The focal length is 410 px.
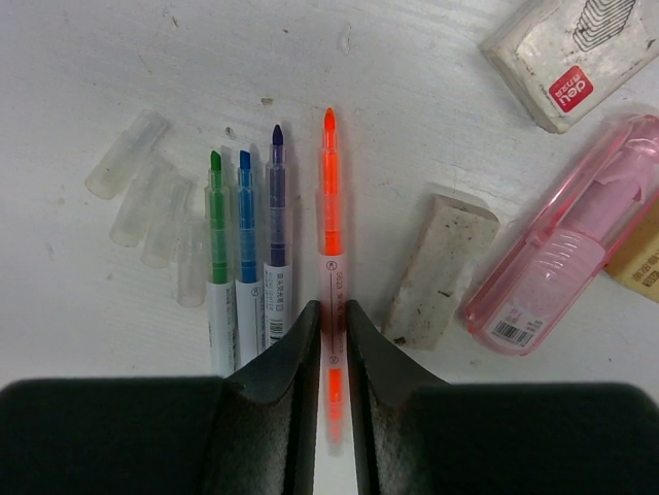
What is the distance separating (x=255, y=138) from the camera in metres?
0.127

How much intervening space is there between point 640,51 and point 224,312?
14.6cm

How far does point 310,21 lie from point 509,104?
0.062 m

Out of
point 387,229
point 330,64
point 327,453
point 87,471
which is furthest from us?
point 327,453

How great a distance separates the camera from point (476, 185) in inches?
5.05

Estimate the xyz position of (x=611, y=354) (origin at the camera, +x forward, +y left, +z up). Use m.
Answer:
(0.153, -0.104, -0.038)

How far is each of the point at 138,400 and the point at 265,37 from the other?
0.360 ft

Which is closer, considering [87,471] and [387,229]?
[87,471]

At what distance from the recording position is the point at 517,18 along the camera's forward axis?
0.100m

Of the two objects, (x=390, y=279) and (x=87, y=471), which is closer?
(x=87, y=471)

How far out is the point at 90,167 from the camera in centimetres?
13.6

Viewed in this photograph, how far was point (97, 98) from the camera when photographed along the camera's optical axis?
0.412ft

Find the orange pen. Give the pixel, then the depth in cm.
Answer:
(330, 206), 13.0 cm

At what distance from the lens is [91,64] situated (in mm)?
121

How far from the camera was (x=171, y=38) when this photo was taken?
116mm

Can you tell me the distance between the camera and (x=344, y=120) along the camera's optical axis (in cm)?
12.3

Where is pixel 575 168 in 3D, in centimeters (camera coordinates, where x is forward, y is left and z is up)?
(12.2, -7.2, 2.6)

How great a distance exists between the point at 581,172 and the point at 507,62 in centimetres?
4.4

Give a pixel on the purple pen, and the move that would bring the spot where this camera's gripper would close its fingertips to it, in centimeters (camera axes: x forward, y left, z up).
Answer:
(276, 227), offset (-1.3, 1.9, 2.7)
